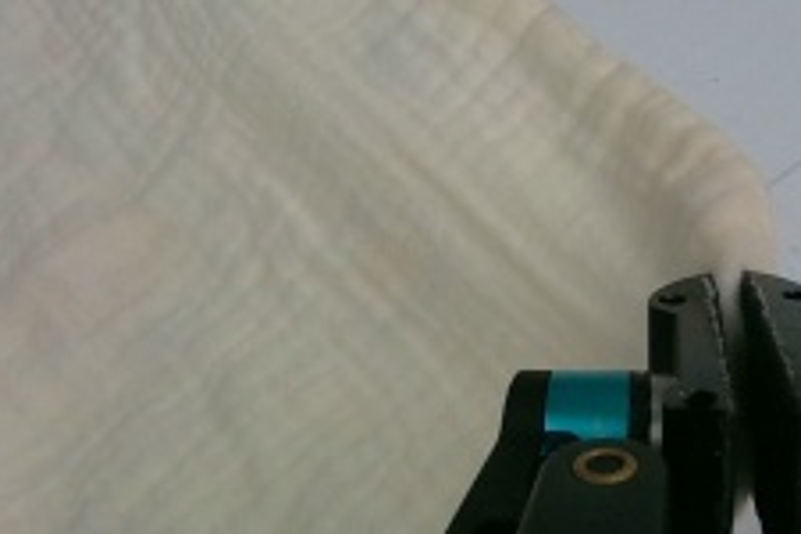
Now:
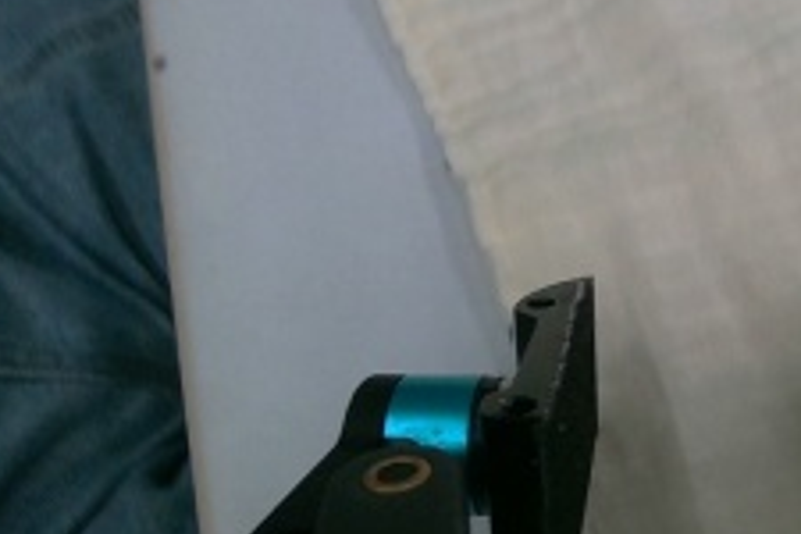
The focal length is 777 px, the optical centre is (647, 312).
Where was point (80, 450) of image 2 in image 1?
out of view
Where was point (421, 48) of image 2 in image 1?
out of view
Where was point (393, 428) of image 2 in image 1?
on the gripper
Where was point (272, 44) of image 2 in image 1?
out of view
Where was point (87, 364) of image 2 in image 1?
out of view
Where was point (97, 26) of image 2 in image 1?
out of view
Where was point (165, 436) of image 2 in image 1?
out of view
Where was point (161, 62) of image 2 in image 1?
out of view
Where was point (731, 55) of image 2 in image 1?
out of view
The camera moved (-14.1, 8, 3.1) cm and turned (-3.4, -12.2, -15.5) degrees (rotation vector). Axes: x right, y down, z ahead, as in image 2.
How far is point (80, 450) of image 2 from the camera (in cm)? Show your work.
Match in image 1: out of view, so can't triangulate
Depth ≈ 22.5 cm
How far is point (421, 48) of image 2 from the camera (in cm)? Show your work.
Match in image 1: out of view, so can't triangulate
Depth ≈ 14.5 cm
